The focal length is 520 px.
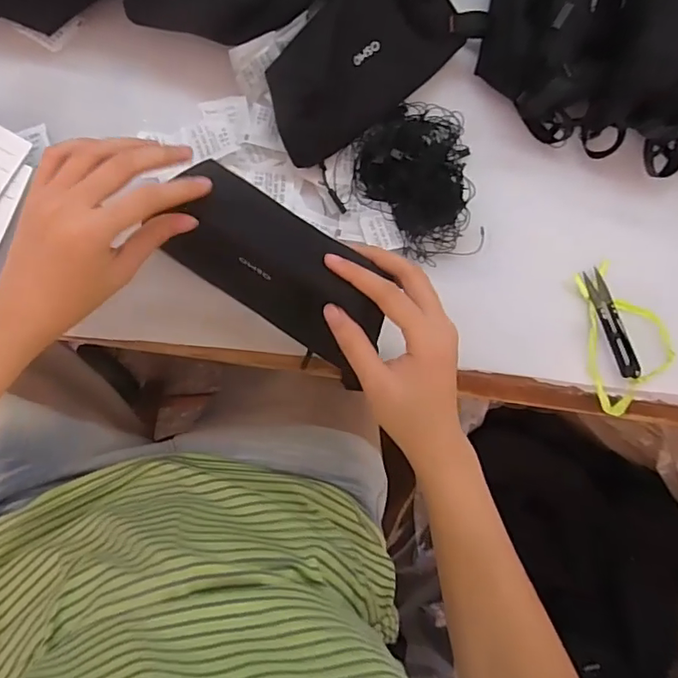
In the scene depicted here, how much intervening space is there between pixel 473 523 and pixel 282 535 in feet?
0.464

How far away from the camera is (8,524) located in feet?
1.338

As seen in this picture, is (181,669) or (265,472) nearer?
(181,669)

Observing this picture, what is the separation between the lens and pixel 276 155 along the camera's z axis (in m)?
0.417

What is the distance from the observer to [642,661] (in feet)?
3.250

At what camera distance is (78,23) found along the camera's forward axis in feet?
1.232

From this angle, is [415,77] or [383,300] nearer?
[383,300]

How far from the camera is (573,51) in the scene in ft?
1.414

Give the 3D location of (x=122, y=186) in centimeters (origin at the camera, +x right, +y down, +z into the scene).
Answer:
(-12.8, -9.0, 28.6)

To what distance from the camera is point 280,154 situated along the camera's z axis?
41.7cm

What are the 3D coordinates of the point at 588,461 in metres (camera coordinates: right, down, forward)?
(0.437, 0.212, 0.996)

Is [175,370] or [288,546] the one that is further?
[175,370]

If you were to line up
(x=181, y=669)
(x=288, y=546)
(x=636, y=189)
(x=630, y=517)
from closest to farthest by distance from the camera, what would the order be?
(x=181, y=669) → (x=288, y=546) → (x=636, y=189) → (x=630, y=517)

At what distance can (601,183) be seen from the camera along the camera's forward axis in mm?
505

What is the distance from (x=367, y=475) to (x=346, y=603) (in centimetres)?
14.2

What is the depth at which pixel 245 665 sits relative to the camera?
0.940 feet

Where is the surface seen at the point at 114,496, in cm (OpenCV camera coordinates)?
(-18.8, 12.9, 42.5)

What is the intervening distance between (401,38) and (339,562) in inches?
16.40

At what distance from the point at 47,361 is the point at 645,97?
58.8 centimetres

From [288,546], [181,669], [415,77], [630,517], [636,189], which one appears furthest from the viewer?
[630,517]

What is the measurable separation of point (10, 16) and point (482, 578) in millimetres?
524

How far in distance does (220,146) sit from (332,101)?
0.320ft

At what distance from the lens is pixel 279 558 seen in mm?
386
